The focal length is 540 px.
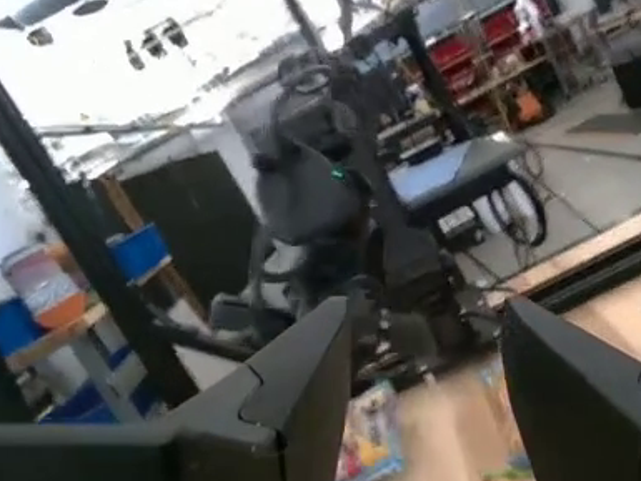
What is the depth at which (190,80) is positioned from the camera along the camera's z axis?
17.004 feet

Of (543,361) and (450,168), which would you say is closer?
(543,361)

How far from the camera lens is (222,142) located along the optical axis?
5376mm

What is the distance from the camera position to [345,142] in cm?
45.1

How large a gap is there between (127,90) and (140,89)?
116 mm

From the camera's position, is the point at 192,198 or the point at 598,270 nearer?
the point at 598,270

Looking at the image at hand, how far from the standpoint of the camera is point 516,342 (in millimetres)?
90

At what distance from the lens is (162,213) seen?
513.9 centimetres

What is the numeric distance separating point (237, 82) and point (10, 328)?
136.57 inches

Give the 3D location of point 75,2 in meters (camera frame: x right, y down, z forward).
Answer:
(-1.659, -1.630, 3.796)

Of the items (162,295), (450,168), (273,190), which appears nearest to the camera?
(273,190)

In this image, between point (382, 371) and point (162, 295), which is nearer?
point (382, 371)

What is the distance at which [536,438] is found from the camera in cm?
8.3

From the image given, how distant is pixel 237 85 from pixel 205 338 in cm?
482.5

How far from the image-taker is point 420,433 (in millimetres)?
610

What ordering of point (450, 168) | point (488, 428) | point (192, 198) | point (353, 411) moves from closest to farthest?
1. point (488, 428)
2. point (353, 411)
3. point (450, 168)
4. point (192, 198)

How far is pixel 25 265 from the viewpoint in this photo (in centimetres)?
238.1

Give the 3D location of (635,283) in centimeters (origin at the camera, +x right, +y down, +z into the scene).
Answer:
(40.9, 5.6, 65.6)

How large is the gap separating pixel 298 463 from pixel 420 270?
62.4 cm

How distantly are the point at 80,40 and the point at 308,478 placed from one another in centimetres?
559.8

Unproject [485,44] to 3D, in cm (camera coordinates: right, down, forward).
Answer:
(176.3, -209.5, 552.1)

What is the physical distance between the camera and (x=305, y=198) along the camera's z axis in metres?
0.388

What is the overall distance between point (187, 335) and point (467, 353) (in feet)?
1.221
